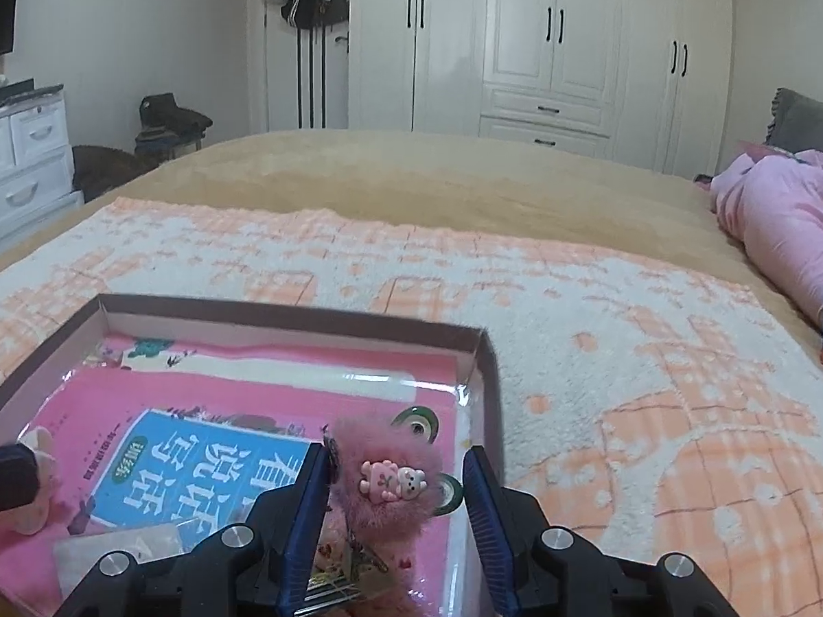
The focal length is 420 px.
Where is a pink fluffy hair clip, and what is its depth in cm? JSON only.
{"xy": [386, 491], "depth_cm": 10.3}
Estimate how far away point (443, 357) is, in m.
0.26
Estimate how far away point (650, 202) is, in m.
0.81
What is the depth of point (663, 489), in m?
0.19
